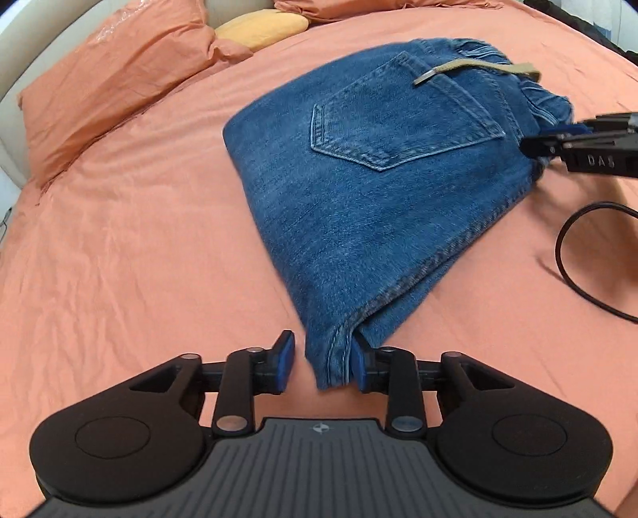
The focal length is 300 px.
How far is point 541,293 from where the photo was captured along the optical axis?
0.500 ft

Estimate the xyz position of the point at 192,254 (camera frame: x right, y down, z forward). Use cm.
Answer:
(-11.2, -1.0, 25.2)

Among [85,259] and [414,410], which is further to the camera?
[85,259]

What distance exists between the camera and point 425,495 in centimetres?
3.8

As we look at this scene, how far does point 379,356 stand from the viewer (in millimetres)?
103

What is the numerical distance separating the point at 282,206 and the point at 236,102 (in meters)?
0.295

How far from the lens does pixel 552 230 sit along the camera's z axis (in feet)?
0.553

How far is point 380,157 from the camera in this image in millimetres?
204

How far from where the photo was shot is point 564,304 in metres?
0.143

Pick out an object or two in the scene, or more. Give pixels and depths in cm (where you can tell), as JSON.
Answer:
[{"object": "orange bed sheet", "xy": [119, 239], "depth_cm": 30.3}, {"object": "folded jeans", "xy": [375, 191], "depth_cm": 19.1}, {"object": "black cable", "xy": [558, 256]}]

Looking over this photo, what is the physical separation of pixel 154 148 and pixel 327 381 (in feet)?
1.461

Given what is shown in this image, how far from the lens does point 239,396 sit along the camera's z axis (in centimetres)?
7.1

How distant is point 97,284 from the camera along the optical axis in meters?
0.278

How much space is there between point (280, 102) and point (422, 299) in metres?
0.236

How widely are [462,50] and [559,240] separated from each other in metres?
0.239

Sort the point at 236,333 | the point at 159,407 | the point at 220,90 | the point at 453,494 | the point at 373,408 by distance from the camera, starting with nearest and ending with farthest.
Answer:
the point at 453,494 → the point at 159,407 → the point at 373,408 → the point at 236,333 → the point at 220,90

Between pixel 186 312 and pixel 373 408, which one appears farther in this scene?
pixel 186 312

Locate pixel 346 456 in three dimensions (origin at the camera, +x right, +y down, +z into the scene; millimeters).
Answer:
(6, 39, 50)
